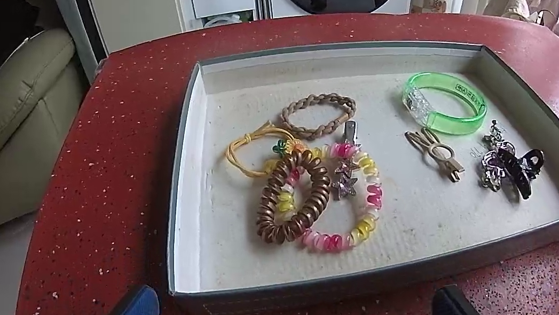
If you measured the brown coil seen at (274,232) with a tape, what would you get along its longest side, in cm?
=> 6.0 centimetres
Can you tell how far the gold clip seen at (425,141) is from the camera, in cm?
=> 22.6 centimetres
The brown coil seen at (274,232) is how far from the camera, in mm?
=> 176 millimetres
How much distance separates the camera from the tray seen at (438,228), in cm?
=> 18.5 centimetres
